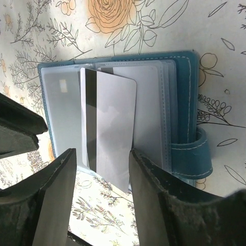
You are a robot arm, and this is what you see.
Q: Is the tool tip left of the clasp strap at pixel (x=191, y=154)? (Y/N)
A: Y.
